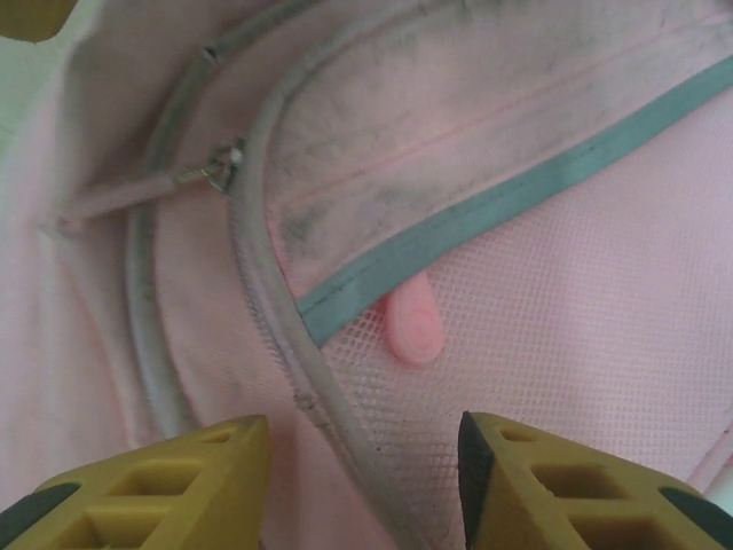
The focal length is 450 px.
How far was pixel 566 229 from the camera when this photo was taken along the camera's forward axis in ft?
0.442

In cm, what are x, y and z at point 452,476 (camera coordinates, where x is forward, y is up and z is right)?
(10.2, -4.7, 2.0)

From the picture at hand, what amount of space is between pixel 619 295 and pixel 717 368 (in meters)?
0.040

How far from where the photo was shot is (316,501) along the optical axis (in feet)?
0.337

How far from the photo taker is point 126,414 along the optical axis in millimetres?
105

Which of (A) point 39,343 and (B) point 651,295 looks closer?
(A) point 39,343

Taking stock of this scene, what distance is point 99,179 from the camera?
108 millimetres

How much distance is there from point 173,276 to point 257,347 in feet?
0.088

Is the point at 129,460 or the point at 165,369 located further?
the point at 165,369

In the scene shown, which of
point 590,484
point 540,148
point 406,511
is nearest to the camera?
point 590,484

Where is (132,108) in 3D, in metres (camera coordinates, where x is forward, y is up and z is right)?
(0.111, 0.040, -0.057)

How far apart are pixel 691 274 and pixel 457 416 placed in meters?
0.101

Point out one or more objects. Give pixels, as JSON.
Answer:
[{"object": "mesh pocket", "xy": [550, 321]}]

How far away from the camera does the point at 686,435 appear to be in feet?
0.426

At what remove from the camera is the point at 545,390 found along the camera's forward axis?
0.119 metres

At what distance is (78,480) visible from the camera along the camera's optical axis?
65mm

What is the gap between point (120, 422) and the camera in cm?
10.5
